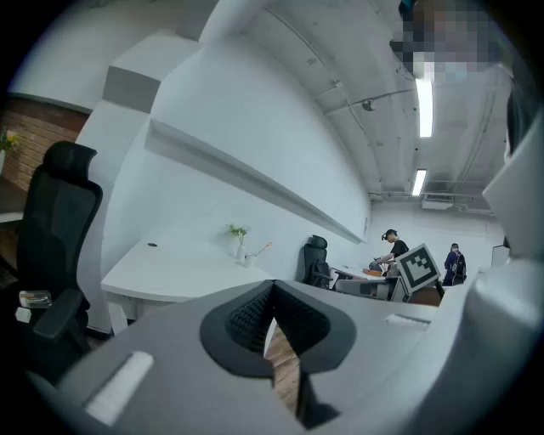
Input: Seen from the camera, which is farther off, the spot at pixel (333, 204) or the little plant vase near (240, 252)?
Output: The spot at pixel (333, 204).
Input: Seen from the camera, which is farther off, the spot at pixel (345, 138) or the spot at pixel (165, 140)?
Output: The spot at pixel (345, 138).
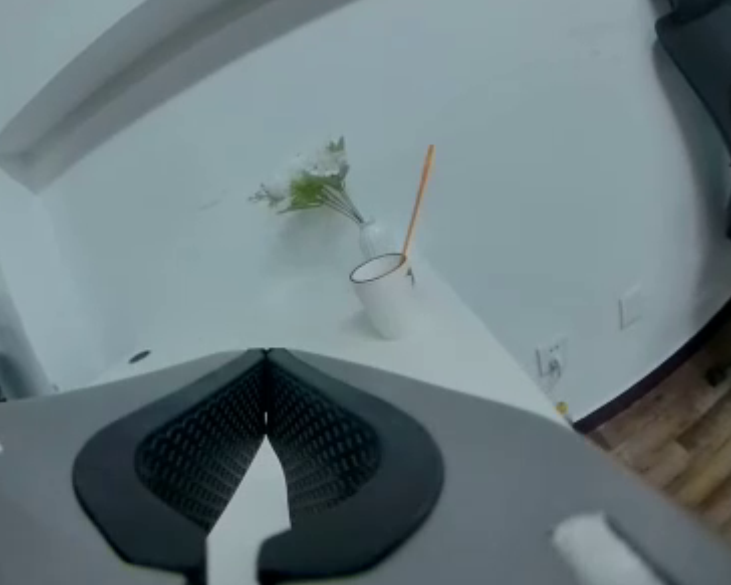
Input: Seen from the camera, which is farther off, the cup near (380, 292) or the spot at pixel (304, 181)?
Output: The spot at pixel (304, 181).
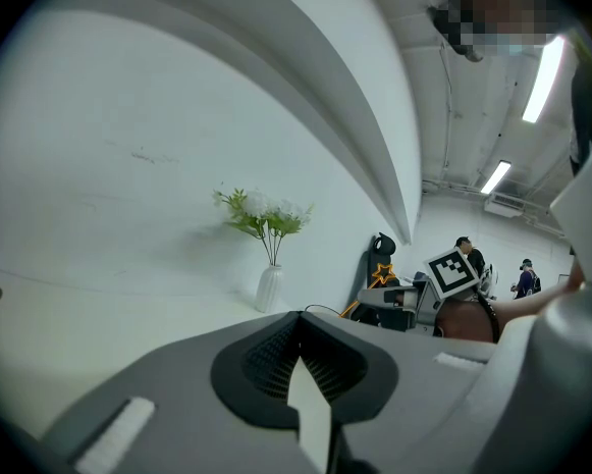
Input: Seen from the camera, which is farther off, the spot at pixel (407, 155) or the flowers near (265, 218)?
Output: The spot at pixel (407, 155).
